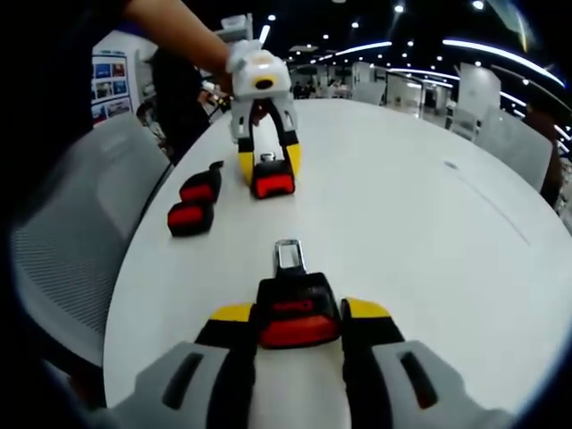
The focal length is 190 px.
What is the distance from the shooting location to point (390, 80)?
13.218ft

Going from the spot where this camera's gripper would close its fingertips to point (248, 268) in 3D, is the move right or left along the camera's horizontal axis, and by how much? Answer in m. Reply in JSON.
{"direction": "left", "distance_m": 0.042}

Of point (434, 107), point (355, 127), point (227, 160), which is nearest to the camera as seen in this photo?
point (227, 160)

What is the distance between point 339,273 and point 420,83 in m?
6.360

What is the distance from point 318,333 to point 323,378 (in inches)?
1.45

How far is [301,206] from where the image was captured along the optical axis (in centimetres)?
21.8

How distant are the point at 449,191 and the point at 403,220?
0.484ft

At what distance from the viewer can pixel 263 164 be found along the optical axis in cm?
25.5

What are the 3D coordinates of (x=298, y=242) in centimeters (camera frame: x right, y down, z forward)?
(0.5, 2.0, 16.7)

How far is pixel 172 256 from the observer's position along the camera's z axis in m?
0.169

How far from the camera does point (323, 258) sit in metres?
0.160

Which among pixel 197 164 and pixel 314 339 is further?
pixel 197 164

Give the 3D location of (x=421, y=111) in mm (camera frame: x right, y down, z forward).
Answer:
(3773, -3190, 3908)

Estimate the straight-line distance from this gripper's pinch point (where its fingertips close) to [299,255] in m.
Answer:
0.043

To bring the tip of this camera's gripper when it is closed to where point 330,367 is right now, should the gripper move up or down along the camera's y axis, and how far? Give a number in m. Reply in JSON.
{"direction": "down", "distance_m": 0.031}

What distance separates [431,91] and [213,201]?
622.7 centimetres

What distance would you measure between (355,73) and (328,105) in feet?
17.551

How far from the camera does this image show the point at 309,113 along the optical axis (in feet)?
2.445

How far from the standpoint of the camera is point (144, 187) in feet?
0.919

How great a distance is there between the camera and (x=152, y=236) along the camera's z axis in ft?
0.639

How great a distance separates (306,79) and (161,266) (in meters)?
6.559

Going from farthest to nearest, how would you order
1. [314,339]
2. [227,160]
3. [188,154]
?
[188,154]
[227,160]
[314,339]

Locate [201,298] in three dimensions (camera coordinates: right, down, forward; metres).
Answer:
(-0.076, 0.065, 0.134)

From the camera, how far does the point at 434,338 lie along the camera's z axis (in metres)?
0.089

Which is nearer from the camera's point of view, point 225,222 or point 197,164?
point 225,222

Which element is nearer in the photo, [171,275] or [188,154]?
[171,275]

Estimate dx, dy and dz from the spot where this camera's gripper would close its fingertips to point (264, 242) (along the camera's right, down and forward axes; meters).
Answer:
(-0.031, -0.040, 0.054)
